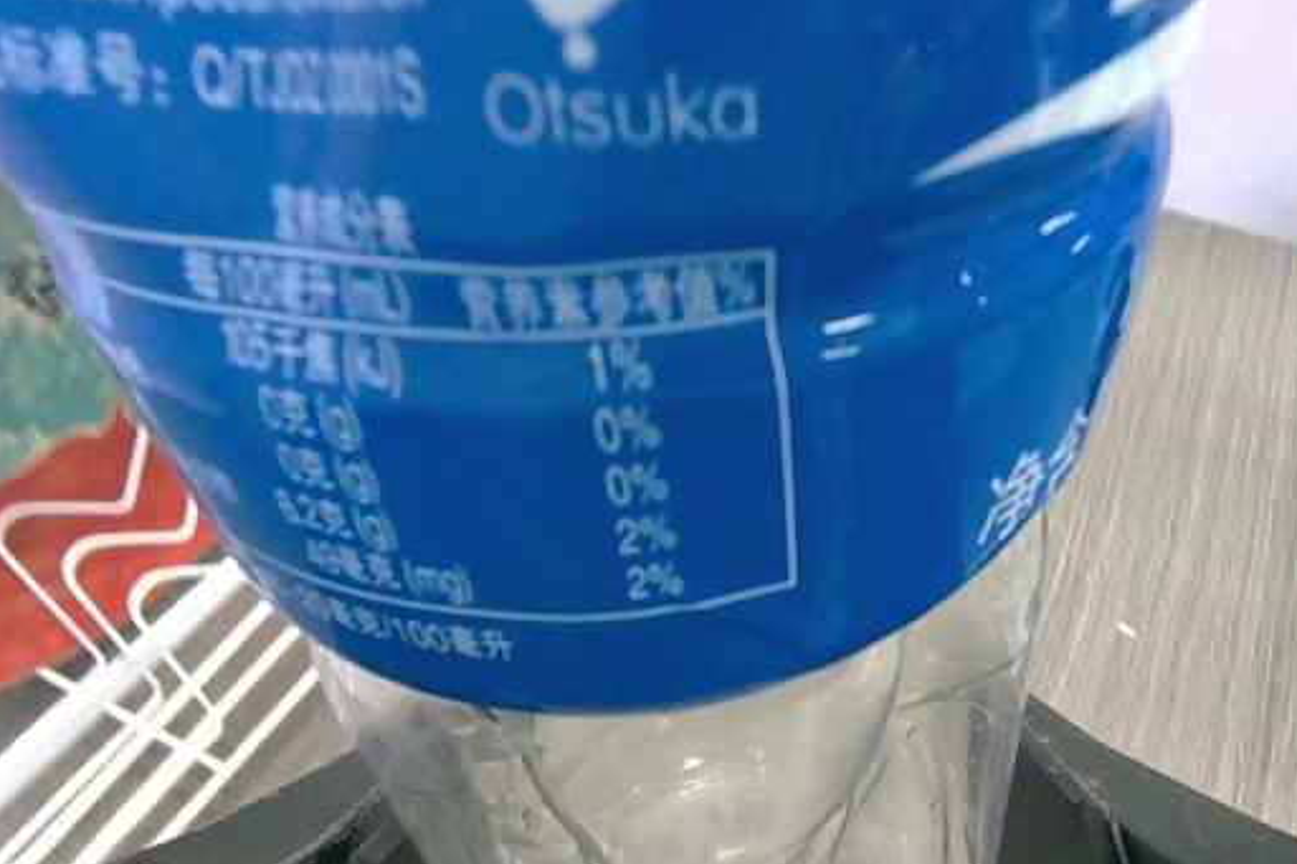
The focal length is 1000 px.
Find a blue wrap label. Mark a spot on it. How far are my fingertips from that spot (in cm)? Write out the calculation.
Where the fingertips would meet: at (745, 687), depth ≈ 14.9 cm
Blue wrap label: at (609, 325), depth ≈ 5.1 cm
Forward = object depth − fingertip depth = 5.1 − 14.9 = -9.8 cm
Right of the fingertips ≈ -0.5 cm
Down from the fingertips ≈ -3.1 cm
Straight-line distance = √(forward² + right² + down²) = √((-9.8)² + (-0.5)² + (-3.1)²) = 10.3 cm
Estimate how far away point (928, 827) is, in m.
0.10
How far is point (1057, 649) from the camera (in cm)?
42.6
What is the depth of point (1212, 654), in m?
0.43
